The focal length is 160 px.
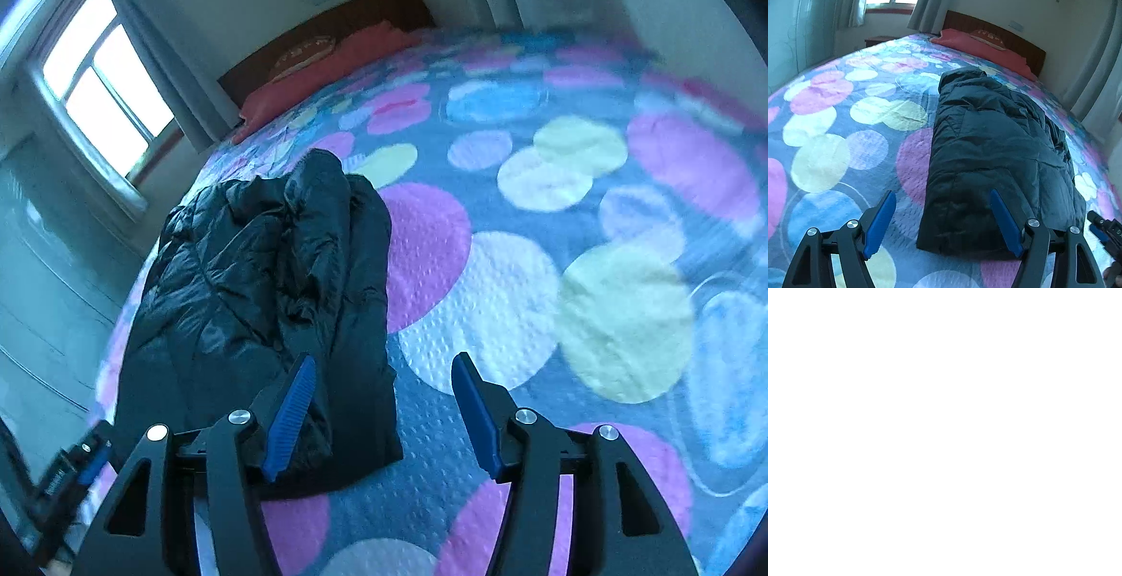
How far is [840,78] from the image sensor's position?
33.6 centimetres

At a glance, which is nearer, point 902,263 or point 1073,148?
point 902,263

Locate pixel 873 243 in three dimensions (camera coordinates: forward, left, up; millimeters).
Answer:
(63, 38, -52)

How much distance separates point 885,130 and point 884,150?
0.04m

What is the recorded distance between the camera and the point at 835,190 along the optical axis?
153mm

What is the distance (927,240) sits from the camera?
0.380ft

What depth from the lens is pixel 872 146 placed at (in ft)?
0.72

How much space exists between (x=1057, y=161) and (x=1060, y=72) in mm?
1525

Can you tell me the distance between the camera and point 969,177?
0.13 m

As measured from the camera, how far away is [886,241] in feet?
0.45

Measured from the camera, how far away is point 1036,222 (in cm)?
6.5

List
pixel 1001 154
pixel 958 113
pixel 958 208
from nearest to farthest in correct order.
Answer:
pixel 958 208
pixel 1001 154
pixel 958 113

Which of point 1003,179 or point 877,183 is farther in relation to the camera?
point 877,183

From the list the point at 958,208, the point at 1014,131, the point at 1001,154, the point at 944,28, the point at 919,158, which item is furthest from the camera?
the point at 944,28

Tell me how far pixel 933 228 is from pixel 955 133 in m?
0.10

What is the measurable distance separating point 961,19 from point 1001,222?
1.80 meters

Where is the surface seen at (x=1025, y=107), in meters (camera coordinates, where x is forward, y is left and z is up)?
(0.236, -0.138, 0.064)

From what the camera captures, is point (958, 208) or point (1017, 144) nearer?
point (958, 208)

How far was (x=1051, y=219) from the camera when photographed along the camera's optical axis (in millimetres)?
104

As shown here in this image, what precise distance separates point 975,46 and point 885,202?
4.537ft

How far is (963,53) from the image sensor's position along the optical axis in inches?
41.40

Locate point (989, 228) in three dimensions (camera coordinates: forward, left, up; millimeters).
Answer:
(103, -35, -64)

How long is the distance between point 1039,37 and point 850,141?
205.1cm
